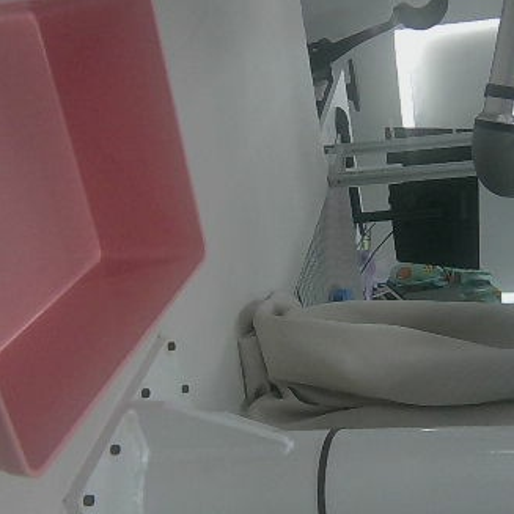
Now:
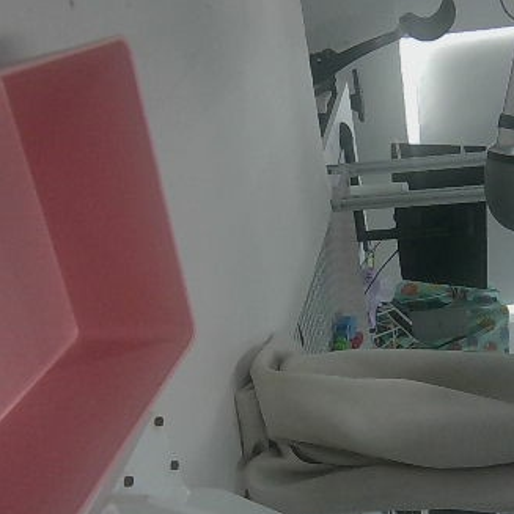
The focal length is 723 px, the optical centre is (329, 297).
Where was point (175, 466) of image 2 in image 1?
[185, 389]
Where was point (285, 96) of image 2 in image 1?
[283, 70]
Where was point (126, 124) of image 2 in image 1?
[147, 59]
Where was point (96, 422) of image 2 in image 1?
[123, 315]
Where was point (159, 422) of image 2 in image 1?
[172, 347]
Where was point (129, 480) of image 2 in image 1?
[146, 392]
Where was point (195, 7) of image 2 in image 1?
out of view
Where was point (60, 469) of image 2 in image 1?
[95, 347]
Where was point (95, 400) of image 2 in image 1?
[120, 301]
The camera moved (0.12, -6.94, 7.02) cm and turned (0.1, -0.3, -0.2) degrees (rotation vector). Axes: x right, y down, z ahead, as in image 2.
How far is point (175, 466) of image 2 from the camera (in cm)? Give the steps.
Match in image 1: (185, 389)
Lens distortion: small
Corrected for the turn = (185, 389) rotated by (-0.1, 0.3, 0.2) degrees = (189, 390)
Parallax in y = 390 - 466 = -76 px
Pixels from centre = 390 - 297 = 93 px
Depth = (focal length * move down - pixels from centre * move ahead) / parallax = (723 * (-6.94) - 93 * 7.02) / (-76) = (-5017.62 - 652.86) / (-76) = -5670.48 / (-76) = 74.6 cm
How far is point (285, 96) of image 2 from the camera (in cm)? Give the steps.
Match in image 1: (283, 70)
Lens distortion: small
Corrected for the turn = (283, 70) rotated by (-0.1, 0.3, 0.2) degrees = (288, 71)
Parallax in y = 71 - 96 = -25 px
Pixels from centre = 71 - 297 = -226 px
Depth = (focal length * move down - pixels from centre * move ahead) / parallax = (723 * (-6.94) - (-226) * 7.02) / (-25) = (-5017.62 - (-1586.52)) / (-25) = -3431.1 / (-25) = 137.2 cm
